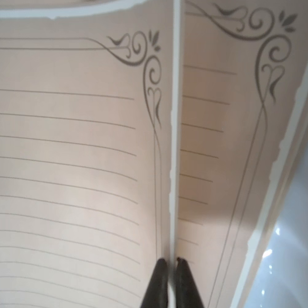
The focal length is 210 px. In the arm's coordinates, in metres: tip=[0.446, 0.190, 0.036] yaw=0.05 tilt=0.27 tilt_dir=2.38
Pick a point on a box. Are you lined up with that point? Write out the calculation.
Box: pixel (269, 252)
Where the gripper would land: (176, 248)
Offset right in the picture ≈ 0.047 m
Offset up in the picture ≈ -0.001 m
Picture right, in the arm's axes = (cos(yaw), sin(yaw)) = (cos(0.05), sin(0.05)) = (0.999, 0.050)
Picture up, in the arm's axes = (-sin(yaw), cos(yaw)) = (-0.050, 0.999)
Move = offset right × picture right + offset up × picture up = 0.047 × (0.999, 0.050) + (-0.001) × (-0.050, 0.999) = (0.047, 0.001) m
Target = tip + move = (0.446, 0.190) + (0.047, 0.001) = (0.493, 0.191) m
Distance to move = √(0.047² + 0.001²) = 0.047 m
Lined up (within 0.02 m)? 0.047 ≥ 0.02, so no
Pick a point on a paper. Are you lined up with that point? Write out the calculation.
Paper: pixel (41, 162)
Where the gripper would land: (176, 248)
Offset right in the picture ≈ -0.076 m
Offset up in the picture ≈ 0.038 m
Picture right, in the arm's axes = (cos(yaw), sin(yaw)) = (cos(0.05), sin(0.05)) = (0.999, 0.050)
Picture up, in the arm's axes = (-sin(yaw), cos(yaw)) = (-0.050, 0.999)
Move = offset right × picture right + offset up × picture up = -0.076 × (0.999, 0.050) + 0.038 × (-0.050, 0.999) = (-0.078, 0.034) m
Target = tip + move = (0.446, 0.190) + (-0.078, 0.034) = (0.368, 0.224) m
Distance to move = √((-0.078)² + 0.034²) = 0.085 m
Lined up (within 0.02 m)? 0.085 ≥ 0.02, so no
